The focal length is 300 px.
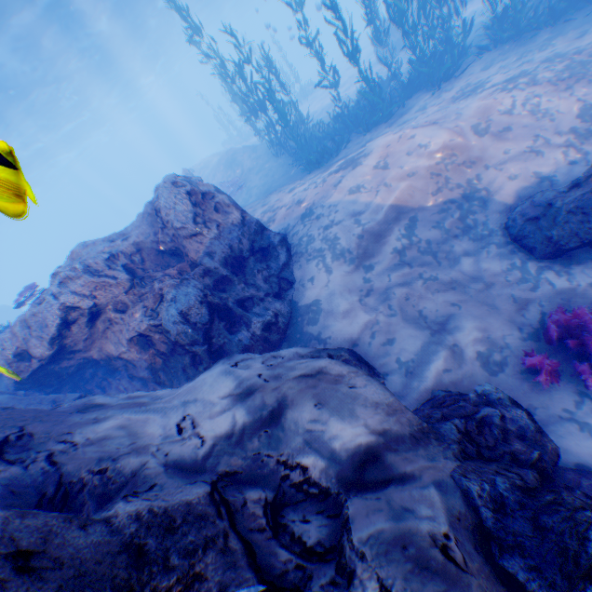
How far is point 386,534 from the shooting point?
6.95 feet

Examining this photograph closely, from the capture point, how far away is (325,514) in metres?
2.59

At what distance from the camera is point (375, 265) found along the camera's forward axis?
5947 millimetres

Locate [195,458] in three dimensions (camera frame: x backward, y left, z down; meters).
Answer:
(-2.86, 0.97, 1.55)

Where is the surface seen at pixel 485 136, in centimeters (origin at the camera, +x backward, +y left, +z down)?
(-670, -427, -361)

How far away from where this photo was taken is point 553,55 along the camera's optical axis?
25.9 ft

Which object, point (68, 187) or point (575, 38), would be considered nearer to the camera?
point (575, 38)

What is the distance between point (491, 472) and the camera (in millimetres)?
2646

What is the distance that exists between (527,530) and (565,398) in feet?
8.58

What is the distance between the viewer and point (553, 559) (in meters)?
2.03

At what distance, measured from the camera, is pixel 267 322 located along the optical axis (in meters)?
5.78

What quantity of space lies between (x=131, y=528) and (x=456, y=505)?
2.42 meters

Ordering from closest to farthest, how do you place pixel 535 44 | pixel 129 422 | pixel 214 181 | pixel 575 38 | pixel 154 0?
pixel 129 422 < pixel 575 38 < pixel 535 44 < pixel 214 181 < pixel 154 0

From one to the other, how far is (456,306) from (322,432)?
3520 millimetres

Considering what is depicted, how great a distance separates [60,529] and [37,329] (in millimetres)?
5023

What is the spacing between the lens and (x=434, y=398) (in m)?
4.08

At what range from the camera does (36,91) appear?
22711mm

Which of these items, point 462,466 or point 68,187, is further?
point 68,187

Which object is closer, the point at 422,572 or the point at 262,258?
the point at 422,572

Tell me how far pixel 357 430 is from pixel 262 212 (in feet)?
27.2

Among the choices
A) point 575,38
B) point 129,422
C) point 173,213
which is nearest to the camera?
point 129,422

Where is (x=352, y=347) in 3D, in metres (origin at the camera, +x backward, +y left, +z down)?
(-5.23, -0.99, 0.90)

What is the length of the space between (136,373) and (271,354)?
3.87 m
